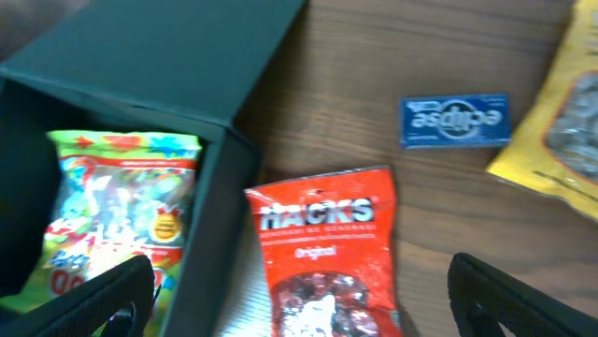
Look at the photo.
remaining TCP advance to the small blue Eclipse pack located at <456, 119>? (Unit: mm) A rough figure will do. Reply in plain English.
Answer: The approach-axis offset between the TCP and the small blue Eclipse pack located at <456, 119> is 148 mm.
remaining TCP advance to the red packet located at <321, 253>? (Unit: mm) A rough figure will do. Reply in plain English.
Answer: The approach-axis offset between the TCP and the red packet located at <321, 253> is 102 mm.
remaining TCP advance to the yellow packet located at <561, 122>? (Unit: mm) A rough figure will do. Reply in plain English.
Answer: The approach-axis offset between the TCP and the yellow packet located at <561, 122> is 134 mm.
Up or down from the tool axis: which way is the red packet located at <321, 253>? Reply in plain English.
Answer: For pointing at the red packet located at <321, 253>, the required vertical shift in the gripper's own frame is down.
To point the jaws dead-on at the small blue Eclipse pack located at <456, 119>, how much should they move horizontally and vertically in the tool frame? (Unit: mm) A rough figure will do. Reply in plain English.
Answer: In its own frame, the gripper should go toward the small blue Eclipse pack located at <456, 119> by 118 mm to the right and 10 mm up.
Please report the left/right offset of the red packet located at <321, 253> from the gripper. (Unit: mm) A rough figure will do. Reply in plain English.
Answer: The off-center distance of the red packet located at <321, 253> from the gripper centerline is 18 mm to the right.
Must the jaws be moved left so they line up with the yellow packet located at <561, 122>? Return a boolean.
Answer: False
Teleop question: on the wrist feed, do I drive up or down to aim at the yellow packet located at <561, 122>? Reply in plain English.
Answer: For the jaws to point directly at the yellow packet located at <561, 122>, the camera frame direction is up.
